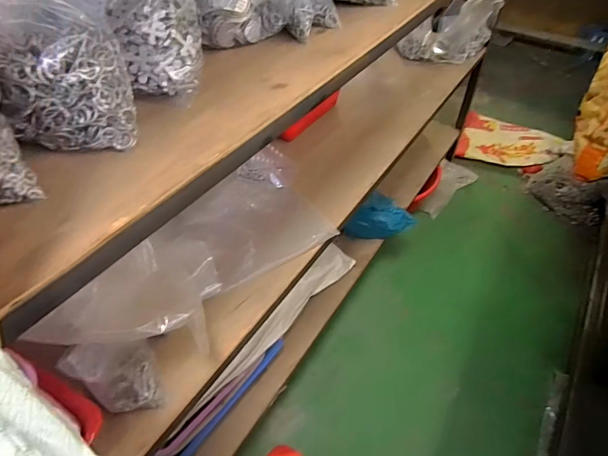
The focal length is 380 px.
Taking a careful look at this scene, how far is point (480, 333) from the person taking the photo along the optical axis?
1.290 m

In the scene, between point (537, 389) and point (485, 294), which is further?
point (485, 294)

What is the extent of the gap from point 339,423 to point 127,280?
858 millimetres

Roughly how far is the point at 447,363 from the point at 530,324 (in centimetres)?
30.2

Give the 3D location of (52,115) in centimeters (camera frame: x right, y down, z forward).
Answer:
(-25.2, -11.3, 38.0)

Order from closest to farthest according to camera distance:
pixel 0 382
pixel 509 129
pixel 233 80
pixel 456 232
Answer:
pixel 0 382 → pixel 233 80 → pixel 456 232 → pixel 509 129

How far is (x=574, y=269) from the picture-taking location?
137.6 centimetres

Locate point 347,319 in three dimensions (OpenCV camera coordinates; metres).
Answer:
(0.149, 0.309, 1.317)

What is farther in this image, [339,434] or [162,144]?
[339,434]

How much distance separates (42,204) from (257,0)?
1.471 feet

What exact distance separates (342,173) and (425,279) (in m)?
0.705

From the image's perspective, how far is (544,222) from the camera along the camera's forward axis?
1635 mm

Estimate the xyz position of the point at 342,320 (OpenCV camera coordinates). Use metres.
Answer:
(0.132, 0.311, 1.314)

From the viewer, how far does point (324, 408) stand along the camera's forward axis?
1.185m

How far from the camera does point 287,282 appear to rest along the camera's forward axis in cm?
72.5

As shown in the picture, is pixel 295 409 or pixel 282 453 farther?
pixel 295 409

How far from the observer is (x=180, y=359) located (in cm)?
61.9

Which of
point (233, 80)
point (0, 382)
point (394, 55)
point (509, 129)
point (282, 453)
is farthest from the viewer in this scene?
point (509, 129)

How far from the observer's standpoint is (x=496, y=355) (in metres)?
1.241

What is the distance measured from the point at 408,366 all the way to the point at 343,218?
69.9 cm

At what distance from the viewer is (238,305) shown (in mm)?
694

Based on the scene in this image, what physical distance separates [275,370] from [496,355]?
73.7cm

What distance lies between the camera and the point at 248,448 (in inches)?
42.40
